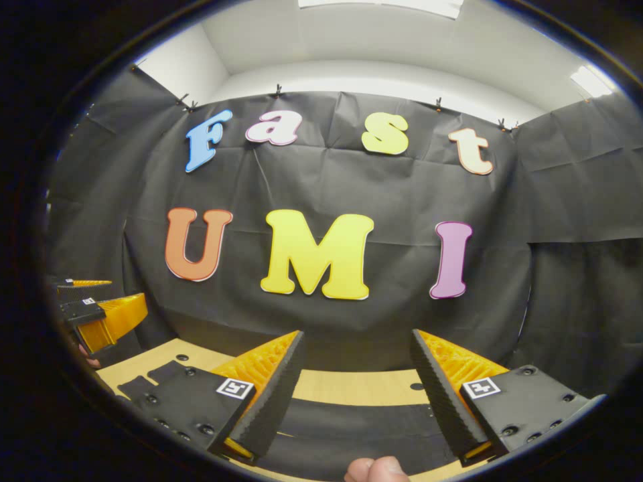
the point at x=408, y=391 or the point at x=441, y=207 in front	point at x=408, y=391
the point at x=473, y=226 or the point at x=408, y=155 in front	point at x=473, y=226
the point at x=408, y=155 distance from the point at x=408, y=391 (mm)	1090
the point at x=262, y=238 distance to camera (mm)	767
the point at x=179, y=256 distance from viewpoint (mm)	748
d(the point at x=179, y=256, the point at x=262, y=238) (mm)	392
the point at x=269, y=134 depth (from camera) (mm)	848
